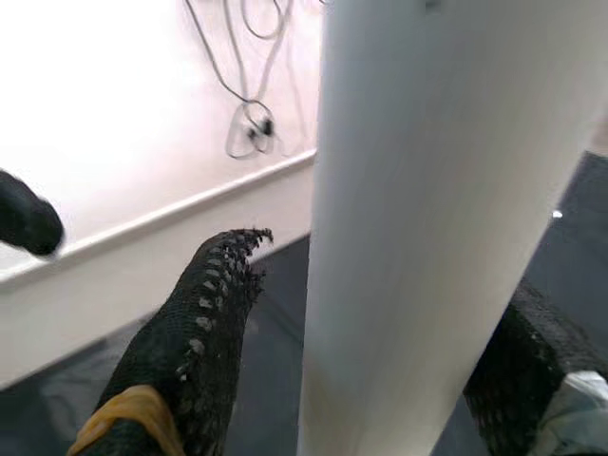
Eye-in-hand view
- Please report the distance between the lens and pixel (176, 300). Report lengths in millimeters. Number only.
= 69
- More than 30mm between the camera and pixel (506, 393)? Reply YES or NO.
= YES
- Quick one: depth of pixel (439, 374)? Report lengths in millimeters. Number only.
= 65
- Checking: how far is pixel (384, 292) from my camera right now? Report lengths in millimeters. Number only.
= 57
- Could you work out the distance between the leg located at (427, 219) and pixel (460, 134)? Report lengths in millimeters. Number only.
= 12
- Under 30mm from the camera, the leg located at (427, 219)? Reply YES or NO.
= NO
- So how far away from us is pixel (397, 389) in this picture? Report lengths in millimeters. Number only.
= 65
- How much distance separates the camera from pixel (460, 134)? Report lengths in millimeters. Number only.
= 47
